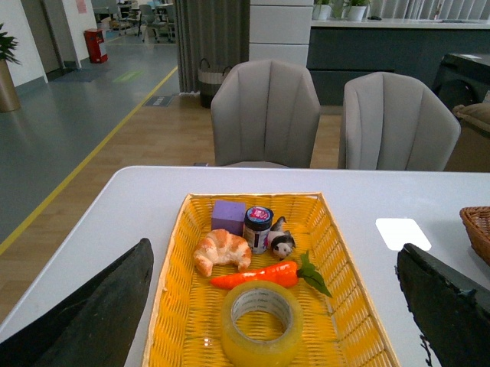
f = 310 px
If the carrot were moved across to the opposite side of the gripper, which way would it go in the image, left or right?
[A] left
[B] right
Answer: A
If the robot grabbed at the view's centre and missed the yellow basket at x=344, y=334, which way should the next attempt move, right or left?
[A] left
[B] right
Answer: B
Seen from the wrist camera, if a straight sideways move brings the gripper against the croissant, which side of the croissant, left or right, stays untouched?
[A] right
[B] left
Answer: B
